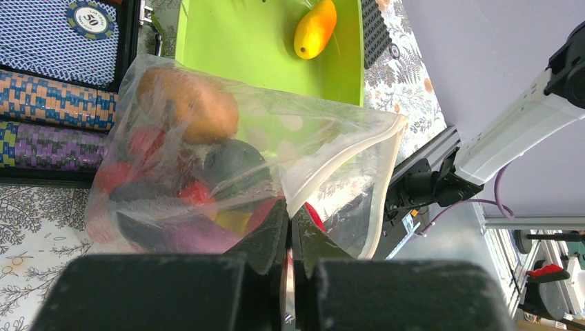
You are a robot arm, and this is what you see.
From the viewpoint of this photo, point (479, 167) is 18.5 inches away.
Point (479, 167) and point (501, 16) sit about 16.6 inches from each other.
The distance from point (47, 38) to point (210, 94) is 7.5 inches.
The camera's distance to point (68, 167) comes out to 10.3 inches.
Measured from the camera, point (501, 16) is 25.8 inches away.
Taking depth into account, point (68, 167) and point (41, 114) are 2.0 inches apart.
From the look of it, point (94, 164) is 10.7 inches from the camera.
